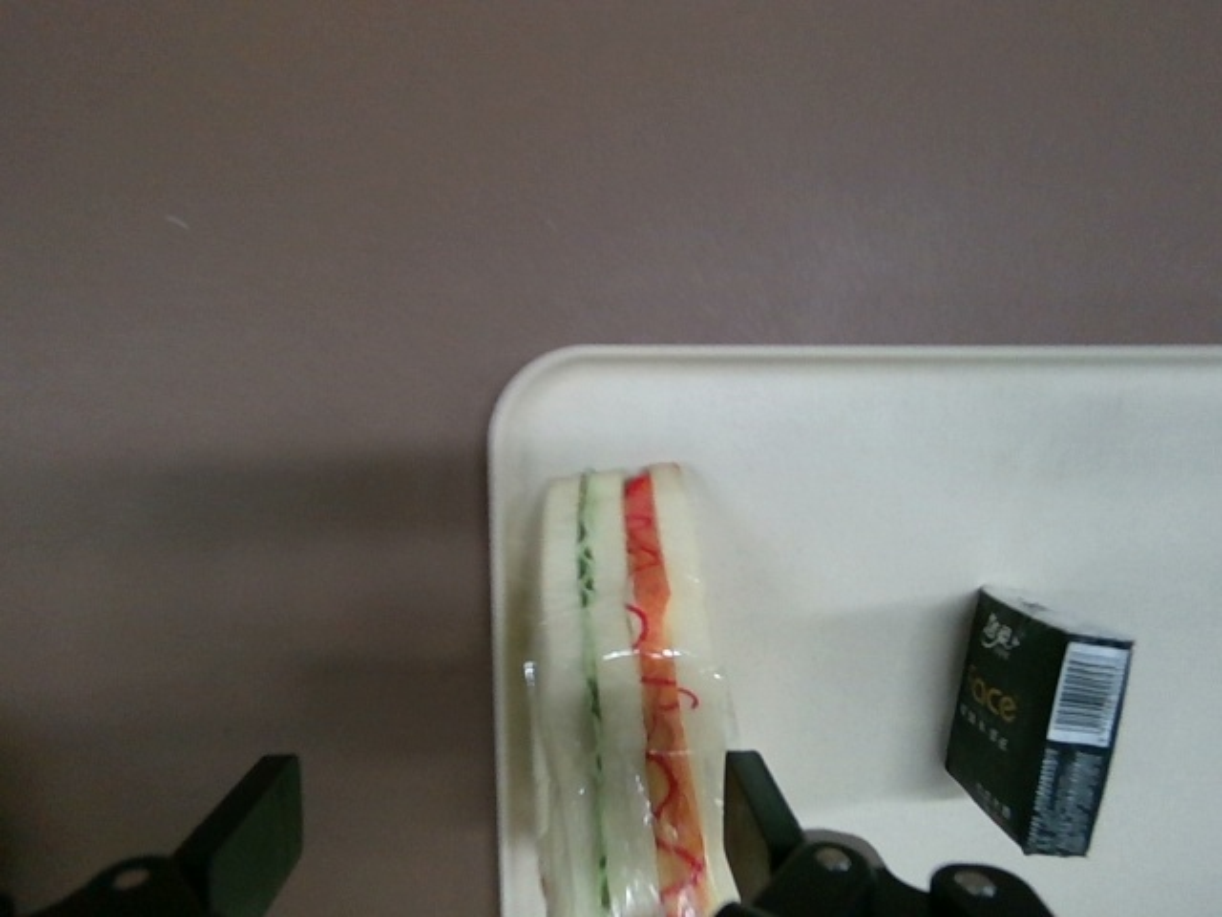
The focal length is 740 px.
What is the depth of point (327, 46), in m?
0.256
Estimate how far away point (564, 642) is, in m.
0.225
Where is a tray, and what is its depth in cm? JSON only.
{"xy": [898, 497], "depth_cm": 27.8}
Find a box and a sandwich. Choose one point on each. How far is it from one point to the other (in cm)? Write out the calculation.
Box: pixel (1041, 717), depth ≈ 23.7 cm
Sandwich: pixel (631, 669), depth ≈ 21.6 cm
Gap across the image ≈ 13.4 cm
Depth gap = 23.7 - 21.6 = 2.1 cm
Total distance = sqrt(gap across the image^2 + depth gap^2) = sqrt(13.4^2 + 2.1^2) = 13.6 cm
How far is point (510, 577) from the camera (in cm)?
27.3
